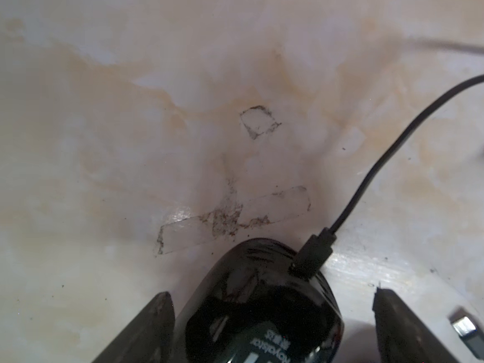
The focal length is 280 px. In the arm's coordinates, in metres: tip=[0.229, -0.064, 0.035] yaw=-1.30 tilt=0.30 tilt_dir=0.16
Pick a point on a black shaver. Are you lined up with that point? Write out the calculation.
Black shaver: pixel (257, 328)
Going straight down, the gripper lands at: (270, 312)
Error right in the picture ≈ -0.004 m
Error up in the picture ≈ -0.002 m
Picture right, in the arm's axes = (cos(yaw), sin(yaw)) = (cos(-1.30), sin(-1.30)) = (0.267, -0.964)
Picture up, in the arm's axes = (-sin(yaw), cos(yaw)) = (0.964, 0.267)
Move = error right × picture right + error up × picture up = -0.004 × (0.267, -0.964) + (-0.002) × (0.964, 0.267) = (-0.003, 0.003) m
New position = tip + move = (0.229, -0.064) + (-0.003, 0.003) = (0.226, -0.061) m
Distance to move = √((-0.003)² + 0.003²) = 0.004 m
Lined up (within 0.02 m)? 0.004 < 0.02, so yes
